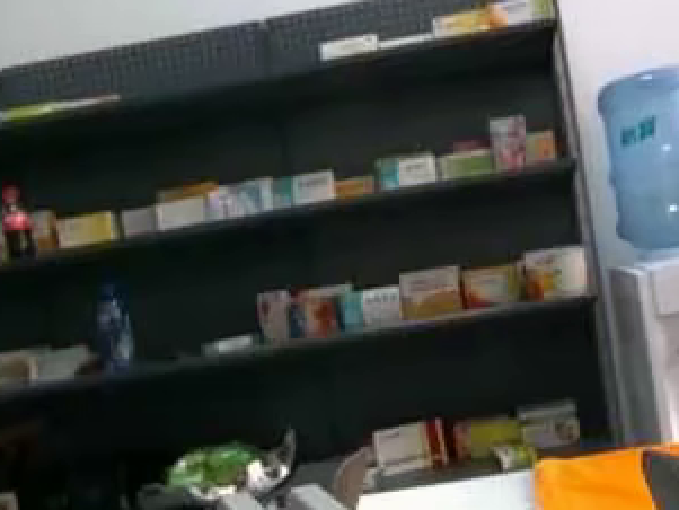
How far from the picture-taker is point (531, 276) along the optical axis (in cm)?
173.3

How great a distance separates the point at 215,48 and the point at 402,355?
0.922m

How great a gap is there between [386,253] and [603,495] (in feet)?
4.633

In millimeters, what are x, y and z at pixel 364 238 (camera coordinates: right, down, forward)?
(71, -42, 1965)

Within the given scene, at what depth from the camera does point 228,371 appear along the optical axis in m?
2.037

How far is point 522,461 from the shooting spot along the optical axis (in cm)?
165.1

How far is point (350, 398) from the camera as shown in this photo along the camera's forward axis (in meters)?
1.969

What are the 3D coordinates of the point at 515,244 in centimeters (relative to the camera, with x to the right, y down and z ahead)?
(45.5, -2.7, 188.2)

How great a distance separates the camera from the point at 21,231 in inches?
74.54

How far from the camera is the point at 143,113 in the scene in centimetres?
190.0

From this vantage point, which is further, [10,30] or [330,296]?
[10,30]

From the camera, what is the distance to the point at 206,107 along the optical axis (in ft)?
6.269

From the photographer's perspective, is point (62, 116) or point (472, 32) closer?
point (472, 32)

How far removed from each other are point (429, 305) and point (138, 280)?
2.614 feet

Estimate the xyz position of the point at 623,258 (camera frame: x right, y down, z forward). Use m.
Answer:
(0.683, 0.006, 1.711)

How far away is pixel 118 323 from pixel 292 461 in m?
0.548

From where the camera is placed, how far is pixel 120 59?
207.3 cm

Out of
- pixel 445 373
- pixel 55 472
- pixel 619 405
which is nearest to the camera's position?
pixel 619 405

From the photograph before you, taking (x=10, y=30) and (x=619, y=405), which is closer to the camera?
(x=619, y=405)

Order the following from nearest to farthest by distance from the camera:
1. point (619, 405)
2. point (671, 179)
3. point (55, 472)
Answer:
point (671, 179), point (619, 405), point (55, 472)

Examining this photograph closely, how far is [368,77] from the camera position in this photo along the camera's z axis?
181.2cm

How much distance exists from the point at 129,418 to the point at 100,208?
0.563 metres

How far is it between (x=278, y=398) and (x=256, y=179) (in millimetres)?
587
